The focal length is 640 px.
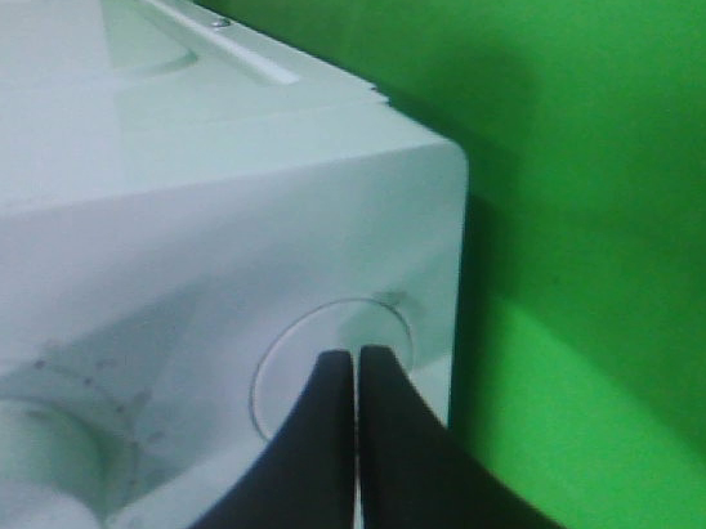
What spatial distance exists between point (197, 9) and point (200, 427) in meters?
0.185

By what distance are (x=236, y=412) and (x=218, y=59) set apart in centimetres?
9.9

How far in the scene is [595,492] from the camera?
13.2cm

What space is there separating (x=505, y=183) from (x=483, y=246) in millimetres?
17

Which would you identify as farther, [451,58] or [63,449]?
[451,58]

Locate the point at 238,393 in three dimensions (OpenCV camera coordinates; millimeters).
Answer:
(-21, 24, 120)

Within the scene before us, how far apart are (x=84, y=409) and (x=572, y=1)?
107 millimetres

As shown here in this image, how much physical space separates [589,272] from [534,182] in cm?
2.1

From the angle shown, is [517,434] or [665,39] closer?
[665,39]

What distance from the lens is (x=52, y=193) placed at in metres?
0.096

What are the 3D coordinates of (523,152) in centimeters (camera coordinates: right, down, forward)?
(3.4, -2.2, 12.8)

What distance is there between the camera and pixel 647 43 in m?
0.098

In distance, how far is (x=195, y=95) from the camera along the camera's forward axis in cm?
14.1

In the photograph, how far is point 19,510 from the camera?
93 mm

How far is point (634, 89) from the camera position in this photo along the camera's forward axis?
4.01 inches

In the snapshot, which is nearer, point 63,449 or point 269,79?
point 63,449

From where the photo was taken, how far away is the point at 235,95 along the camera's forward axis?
142mm

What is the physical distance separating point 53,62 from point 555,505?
161 mm

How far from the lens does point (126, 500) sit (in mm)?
119

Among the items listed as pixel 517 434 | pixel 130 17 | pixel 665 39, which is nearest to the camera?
pixel 665 39

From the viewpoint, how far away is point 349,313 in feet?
0.405

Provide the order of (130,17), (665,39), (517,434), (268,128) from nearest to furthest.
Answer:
1. (665,39)
2. (268,128)
3. (517,434)
4. (130,17)

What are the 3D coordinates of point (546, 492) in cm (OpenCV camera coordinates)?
(4.2, 5.0, 14.6)
